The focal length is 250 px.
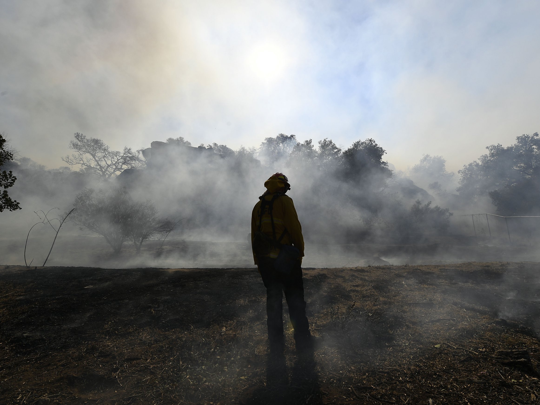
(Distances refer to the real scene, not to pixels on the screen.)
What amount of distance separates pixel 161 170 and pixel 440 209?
27.9 meters

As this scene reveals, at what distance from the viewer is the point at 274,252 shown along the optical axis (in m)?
2.56

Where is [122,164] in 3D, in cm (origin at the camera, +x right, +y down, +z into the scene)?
(-1610, -420, 2708)

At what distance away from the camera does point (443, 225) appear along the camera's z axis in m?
24.3

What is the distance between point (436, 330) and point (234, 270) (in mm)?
4282

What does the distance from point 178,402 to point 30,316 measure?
303 cm

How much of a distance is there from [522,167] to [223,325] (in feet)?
114

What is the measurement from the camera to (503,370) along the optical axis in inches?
78.4

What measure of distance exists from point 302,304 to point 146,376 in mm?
1535

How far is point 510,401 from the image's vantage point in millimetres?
1676

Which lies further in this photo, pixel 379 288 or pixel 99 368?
pixel 379 288

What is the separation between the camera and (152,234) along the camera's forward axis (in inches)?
539

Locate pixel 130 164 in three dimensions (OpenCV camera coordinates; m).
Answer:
(-15.16, -4.16, 26.99)

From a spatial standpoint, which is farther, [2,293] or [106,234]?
[106,234]

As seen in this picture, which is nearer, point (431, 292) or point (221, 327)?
point (221, 327)

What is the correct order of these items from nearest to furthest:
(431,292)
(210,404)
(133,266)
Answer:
(210,404), (431,292), (133,266)

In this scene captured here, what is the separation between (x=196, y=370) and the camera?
224 cm

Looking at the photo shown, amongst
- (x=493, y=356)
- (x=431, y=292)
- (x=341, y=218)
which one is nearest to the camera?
(x=493, y=356)

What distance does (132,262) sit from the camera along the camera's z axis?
12.3 m

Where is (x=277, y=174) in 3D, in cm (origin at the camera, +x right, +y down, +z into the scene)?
(8, -32, 286)

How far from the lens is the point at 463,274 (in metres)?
5.47

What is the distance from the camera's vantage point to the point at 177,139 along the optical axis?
39.1 meters

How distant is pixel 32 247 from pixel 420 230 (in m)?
29.9
